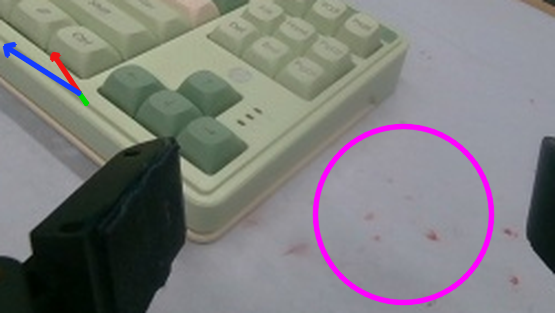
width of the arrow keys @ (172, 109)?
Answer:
My estimate is 0.016 m.
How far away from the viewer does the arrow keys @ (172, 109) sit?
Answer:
I'd say 0.168 m.
